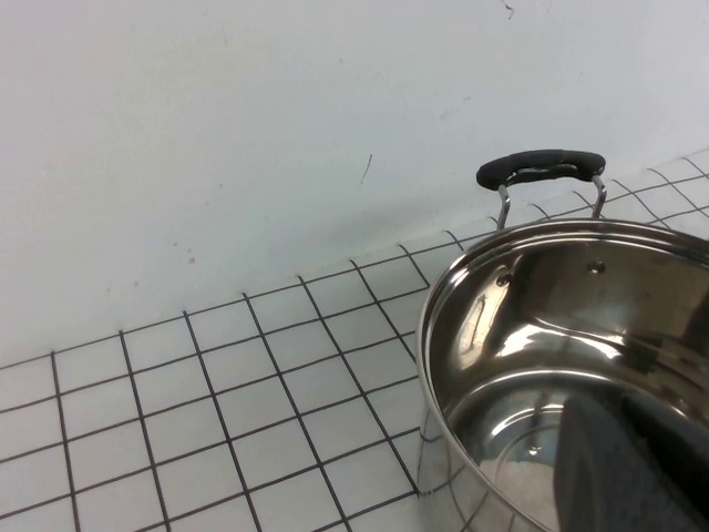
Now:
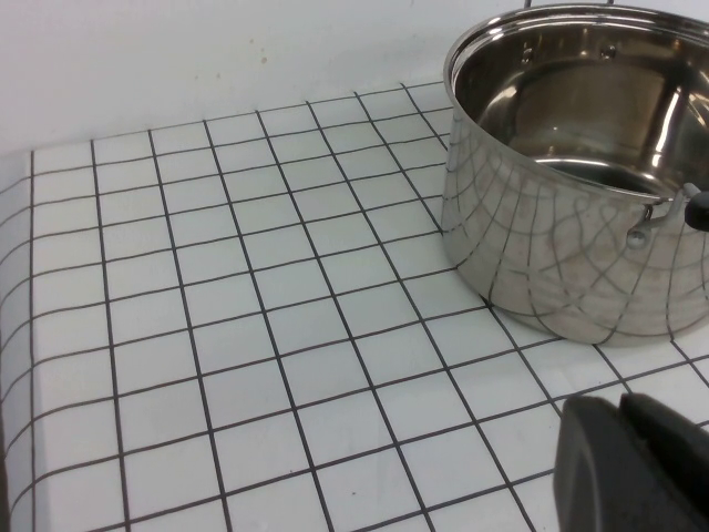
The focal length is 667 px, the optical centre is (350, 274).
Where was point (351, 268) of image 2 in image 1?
out of view
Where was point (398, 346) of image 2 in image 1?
out of view
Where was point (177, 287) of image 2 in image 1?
out of view
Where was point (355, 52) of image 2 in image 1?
[298, 235]
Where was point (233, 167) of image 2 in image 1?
[157, 405]
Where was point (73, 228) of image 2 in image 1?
out of view
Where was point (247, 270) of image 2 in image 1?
out of view
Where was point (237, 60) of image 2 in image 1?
[160, 262]
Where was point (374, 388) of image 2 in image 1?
out of view
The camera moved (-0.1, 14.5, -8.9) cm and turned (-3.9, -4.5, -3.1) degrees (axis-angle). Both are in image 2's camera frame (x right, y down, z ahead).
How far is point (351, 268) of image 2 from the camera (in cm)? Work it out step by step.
In image 1: out of view, so can't triangulate
Depth by eye ~ 48.7 cm
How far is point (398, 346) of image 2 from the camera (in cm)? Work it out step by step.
In image 1: out of view, so can't triangulate
Depth by eye ~ 43.5 cm
